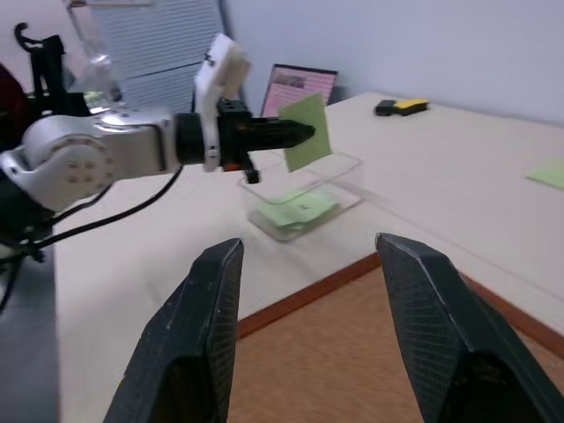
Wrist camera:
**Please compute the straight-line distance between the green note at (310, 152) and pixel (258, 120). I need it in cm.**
6.8 cm

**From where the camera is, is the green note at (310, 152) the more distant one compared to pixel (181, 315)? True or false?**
true

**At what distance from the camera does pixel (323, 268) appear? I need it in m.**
0.359 m

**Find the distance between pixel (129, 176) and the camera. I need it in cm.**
30.6 cm

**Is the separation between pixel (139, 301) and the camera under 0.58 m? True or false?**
true

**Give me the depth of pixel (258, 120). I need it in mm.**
332 mm

